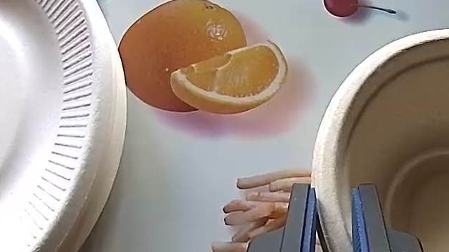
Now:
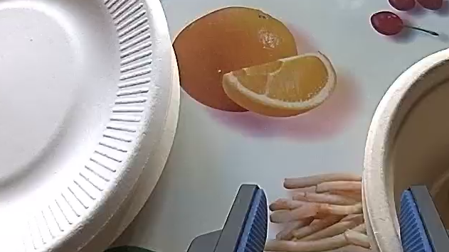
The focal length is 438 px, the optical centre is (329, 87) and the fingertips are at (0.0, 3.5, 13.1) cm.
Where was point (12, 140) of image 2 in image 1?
out of view
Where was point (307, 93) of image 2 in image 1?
[257, 87]
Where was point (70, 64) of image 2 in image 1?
[17, 80]
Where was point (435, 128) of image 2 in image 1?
[394, 119]
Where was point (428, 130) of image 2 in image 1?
[386, 121]
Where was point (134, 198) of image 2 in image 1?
[87, 214]
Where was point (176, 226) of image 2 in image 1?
[132, 234]
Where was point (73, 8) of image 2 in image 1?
[16, 20]
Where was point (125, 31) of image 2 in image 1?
[66, 41]
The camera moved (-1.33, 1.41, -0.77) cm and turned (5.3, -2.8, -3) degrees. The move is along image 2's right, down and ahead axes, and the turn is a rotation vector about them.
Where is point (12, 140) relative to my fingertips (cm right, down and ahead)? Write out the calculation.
Same point in image 1: out of view, so can't triangulate
Estimated depth ≈ 14.6 cm
Right of the camera ≈ -13.2 cm
Down from the camera ≈ 2.2 cm
From the fingertips = (right, down, depth) − fingertips = (-13.2, 2.2, 14.6) − (0.0, 3.5, 13.1) = (-13.2, -1.3, 1.5) cm
Would closing now pinch that exact spot? no
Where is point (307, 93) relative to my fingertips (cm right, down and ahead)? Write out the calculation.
Same point in image 1: (257, 87)
Lens distortion: small
Without the rotation = (257, 87) rotated by (-5.3, 2.8, 3) degrees = (278, 124)
Disparity in y = 124 − 93 = 31 px
Pixels from centre = 124 − 87 = 37 px
Depth = (focal length × move down − pixels from centre × move ahead) ÷ disparity = (438 × 1.41 − 37 × (-0.77)) ÷ 31 = (617.58 − (-28.49)) ÷ 31 = 646.07 ÷ 31 = 20.8 cm
Right of the camera = (x − centre x) × depth ÷ focal length = (307 − 329) × 20.8 ÷ 438 = -1.0 cm
Down from the camera = (y − centre y) × depth ÷ focal length = (93 − 87) × 20.8 ÷ 438 = 0.3 cm
From the fingertips = (right, down, depth) − fingertips = (-1.0, 0.3, 20.8) − (0.0, 3.5, 13.1) = (-1.0, -3.2, 7.7) cm
Would closing now pinch that exact spot? no
